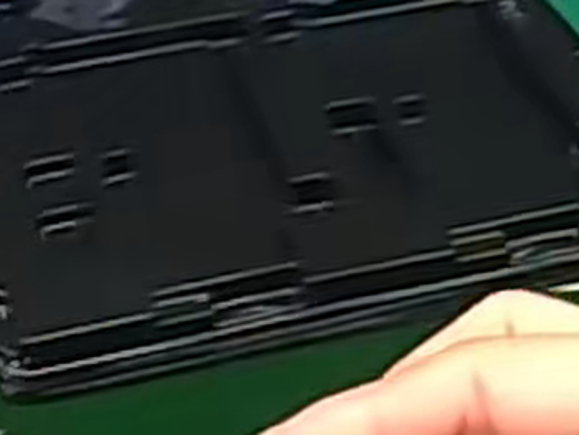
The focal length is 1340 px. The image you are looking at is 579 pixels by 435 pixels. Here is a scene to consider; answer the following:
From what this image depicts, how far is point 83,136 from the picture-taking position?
0.443 meters

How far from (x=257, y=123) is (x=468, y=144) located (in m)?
0.068

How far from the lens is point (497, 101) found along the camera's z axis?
0.450m

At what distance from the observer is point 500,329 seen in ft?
0.832

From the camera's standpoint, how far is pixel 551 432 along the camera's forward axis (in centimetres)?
22.7

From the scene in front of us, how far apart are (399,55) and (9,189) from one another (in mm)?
144

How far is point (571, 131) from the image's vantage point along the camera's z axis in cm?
44.2

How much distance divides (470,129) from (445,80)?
2.4cm

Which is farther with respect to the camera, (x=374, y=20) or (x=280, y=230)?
(x=374, y=20)

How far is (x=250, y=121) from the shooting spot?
17.40 inches

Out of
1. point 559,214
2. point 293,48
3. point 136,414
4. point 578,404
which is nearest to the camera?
point 578,404

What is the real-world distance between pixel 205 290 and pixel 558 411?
170mm

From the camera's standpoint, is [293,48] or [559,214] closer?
[559,214]

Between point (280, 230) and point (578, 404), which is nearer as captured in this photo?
point (578, 404)

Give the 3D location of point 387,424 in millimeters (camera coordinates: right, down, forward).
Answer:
(16, 34, 230)

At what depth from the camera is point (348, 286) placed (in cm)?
38.3

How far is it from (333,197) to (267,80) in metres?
0.063

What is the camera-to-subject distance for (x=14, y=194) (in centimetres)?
41.4

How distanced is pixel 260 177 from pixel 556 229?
91 mm

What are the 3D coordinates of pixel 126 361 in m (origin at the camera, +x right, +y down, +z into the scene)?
(-0.045, 0.040, 0.372)

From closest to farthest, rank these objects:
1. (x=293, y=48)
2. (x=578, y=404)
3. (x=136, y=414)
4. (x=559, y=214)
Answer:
(x=578, y=404), (x=136, y=414), (x=559, y=214), (x=293, y=48)

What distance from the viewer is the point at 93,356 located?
371 mm

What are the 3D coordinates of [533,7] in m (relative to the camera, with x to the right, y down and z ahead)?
(0.088, -0.076, 0.490)
